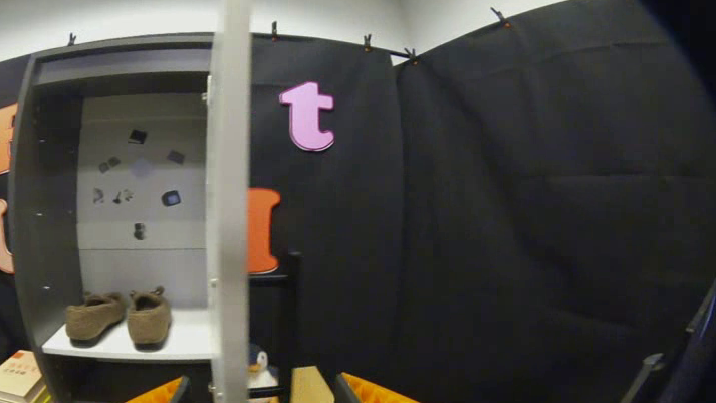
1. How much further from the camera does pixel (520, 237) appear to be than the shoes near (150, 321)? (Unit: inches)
14.1 in
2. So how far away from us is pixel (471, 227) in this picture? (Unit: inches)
35.8 in
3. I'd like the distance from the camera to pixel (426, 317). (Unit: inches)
39.5 in
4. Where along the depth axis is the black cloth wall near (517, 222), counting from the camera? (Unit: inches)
31.1 in
